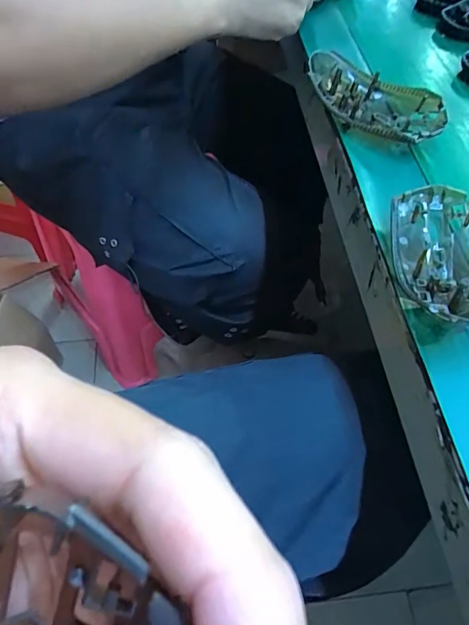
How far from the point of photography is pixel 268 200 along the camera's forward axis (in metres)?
0.83

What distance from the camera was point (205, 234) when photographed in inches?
19.73

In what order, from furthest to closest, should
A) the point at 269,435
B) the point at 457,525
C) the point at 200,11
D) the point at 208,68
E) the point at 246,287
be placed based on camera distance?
the point at 208,68 → the point at 246,287 → the point at 200,11 → the point at 269,435 → the point at 457,525

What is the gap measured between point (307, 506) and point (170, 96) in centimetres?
57.7

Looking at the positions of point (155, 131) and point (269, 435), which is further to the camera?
point (155, 131)

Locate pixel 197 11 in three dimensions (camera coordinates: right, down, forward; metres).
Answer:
(-0.030, -0.244, 0.356)

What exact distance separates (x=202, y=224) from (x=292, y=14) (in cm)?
21.6

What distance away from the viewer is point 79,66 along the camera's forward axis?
309 mm

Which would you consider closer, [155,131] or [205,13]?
[205,13]

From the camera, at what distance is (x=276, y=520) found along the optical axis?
284 millimetres

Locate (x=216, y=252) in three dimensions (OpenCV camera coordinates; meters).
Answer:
(-0.021, -0.069, 0.507)

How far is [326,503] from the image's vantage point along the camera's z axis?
28.4cm

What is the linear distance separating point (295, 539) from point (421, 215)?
22.6cm

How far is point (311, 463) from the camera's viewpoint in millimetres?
279

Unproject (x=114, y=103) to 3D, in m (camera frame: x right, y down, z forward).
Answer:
(-0.152, -0.266, 0.559)

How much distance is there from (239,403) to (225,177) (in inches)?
13.41

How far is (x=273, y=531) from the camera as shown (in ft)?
0.93

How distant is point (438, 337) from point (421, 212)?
88 millimetres

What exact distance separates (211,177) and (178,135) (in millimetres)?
97

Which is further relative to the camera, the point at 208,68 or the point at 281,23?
the point at 208,68

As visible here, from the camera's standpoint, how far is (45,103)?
343 millimetres

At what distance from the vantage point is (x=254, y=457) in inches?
10.96

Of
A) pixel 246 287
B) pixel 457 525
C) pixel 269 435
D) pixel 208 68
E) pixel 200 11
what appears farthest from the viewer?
pixel 208 68
